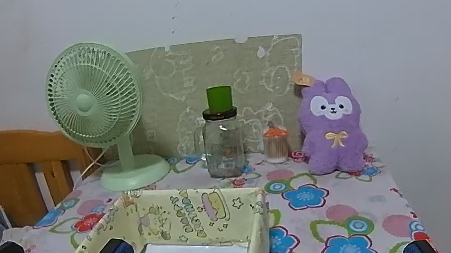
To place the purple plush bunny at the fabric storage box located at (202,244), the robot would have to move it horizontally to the left in the image.
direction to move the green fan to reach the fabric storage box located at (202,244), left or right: right
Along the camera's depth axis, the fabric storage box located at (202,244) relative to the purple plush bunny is closer.
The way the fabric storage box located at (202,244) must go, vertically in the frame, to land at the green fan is up.
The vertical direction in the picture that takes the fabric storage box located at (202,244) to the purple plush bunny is up.
